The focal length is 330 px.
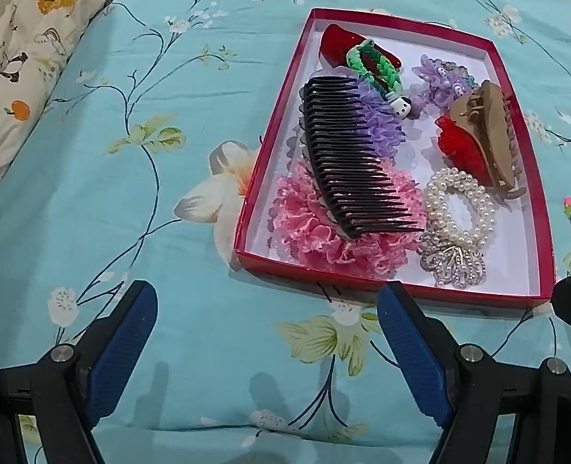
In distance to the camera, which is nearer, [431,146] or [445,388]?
[445,388]

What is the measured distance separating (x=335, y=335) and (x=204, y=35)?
1.094 ft

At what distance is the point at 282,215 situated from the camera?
0.671 feet

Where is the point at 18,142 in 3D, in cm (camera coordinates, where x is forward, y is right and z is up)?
(26.8, -29.3, 9.1)

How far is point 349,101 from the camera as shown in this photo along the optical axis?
216mm

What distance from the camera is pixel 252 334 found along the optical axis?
0.613ft

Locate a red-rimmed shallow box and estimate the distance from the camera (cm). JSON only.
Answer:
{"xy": [266, 145], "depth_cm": 22.1}

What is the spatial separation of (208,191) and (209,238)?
0.039m

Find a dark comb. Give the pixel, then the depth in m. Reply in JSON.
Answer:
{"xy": [352, 161], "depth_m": 0.199}

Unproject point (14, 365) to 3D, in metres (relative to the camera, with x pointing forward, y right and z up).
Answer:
(0.177, -0.203, -0.110)

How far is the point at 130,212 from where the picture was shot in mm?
231

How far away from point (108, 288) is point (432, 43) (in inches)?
15.33

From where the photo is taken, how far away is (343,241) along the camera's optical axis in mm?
184

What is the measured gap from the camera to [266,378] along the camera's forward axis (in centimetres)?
17.3

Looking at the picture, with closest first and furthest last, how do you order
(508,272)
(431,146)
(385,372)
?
1. (385,372)
2. (508,272)
3. (431,146)

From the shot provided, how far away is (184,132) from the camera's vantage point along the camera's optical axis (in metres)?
0.263

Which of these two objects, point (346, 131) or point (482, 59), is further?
point (482, 59)

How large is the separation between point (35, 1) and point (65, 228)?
0.352 metres

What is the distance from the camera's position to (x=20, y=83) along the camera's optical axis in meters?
0.266
